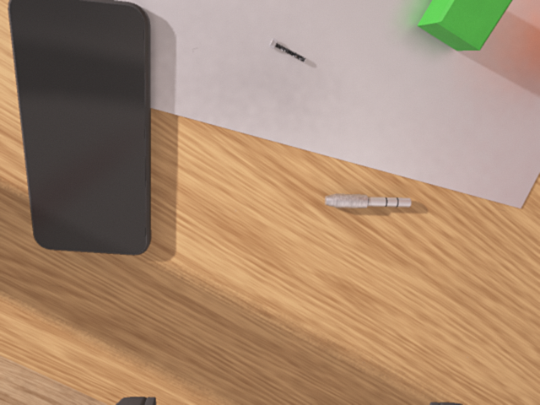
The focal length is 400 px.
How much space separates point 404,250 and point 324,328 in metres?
0.08

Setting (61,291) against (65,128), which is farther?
(61,291)

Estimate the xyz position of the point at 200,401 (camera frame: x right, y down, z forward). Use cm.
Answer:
(-5.6, 16.0, 32.5)

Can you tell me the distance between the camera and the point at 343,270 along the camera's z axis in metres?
0.29

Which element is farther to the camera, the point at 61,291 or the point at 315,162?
the point at 61,291

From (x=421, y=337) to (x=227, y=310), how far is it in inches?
5.97

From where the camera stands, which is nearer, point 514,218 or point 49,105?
point 49,105

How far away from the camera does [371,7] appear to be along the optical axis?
23.0 centimetres

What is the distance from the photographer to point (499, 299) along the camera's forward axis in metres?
0.30

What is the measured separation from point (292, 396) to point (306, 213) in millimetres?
160

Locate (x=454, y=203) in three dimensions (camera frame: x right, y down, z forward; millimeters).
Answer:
(125, 1, 275)

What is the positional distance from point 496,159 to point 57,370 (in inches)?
13.78

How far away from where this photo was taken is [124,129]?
239mm

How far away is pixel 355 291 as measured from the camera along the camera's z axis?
296mm

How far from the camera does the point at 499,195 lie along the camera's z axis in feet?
0.90

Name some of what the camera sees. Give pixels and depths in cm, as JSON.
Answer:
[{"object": "bolt", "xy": [286, 50], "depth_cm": 23.3}, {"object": "plug", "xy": [364, 201], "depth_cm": 26.2}, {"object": "block", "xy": [463, 21], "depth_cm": 20.8}, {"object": "phone", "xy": [85, 121], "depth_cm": 23.7}]

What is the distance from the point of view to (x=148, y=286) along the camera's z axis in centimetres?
28.7

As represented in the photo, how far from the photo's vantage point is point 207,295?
29.2cm
